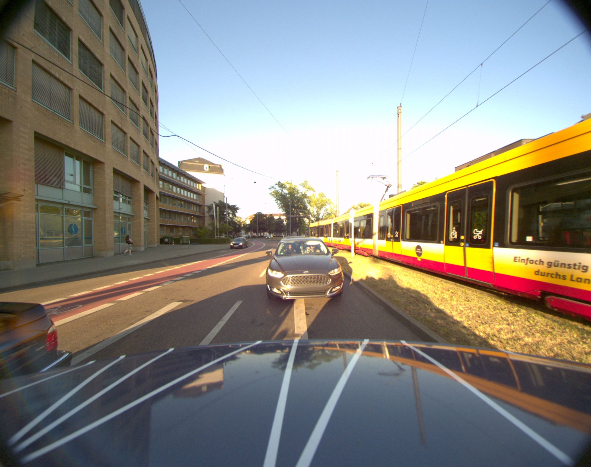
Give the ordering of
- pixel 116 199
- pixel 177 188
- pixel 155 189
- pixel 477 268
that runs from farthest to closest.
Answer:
pixel 177 188 > pixel 155 189 > pixel 116 199 > pixel 477 268

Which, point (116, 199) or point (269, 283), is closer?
point (269, 283)

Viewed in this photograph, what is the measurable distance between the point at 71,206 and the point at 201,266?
9081mm

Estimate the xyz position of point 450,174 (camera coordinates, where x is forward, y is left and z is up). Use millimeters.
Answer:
(6532, -4833, 1930)

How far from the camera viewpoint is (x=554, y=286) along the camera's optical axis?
347 centimetres

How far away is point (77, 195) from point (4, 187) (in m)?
4.25

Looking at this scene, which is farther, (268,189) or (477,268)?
(268,189)

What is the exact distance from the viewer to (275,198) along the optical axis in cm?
6835

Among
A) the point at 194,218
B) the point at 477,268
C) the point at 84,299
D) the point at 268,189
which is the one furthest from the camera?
the point at 268,189

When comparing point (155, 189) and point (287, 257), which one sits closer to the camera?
point (287, 257)

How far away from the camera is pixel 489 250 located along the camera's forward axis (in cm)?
457

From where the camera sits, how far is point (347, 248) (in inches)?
669

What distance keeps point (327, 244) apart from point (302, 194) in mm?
47071

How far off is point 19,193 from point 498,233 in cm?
1811

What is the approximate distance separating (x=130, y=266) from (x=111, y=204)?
676cm

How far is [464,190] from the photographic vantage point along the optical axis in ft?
17.7

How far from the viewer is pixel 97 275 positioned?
9815mm

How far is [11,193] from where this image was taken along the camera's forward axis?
9.43m

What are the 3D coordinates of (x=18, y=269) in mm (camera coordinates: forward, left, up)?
(9606, 12876, -1553)

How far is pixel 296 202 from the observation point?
69709 mm

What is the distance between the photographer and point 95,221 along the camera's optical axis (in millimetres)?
14731

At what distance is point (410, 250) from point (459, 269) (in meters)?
2.45

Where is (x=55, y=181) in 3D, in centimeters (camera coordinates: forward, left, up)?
(1199, 1394, 312)
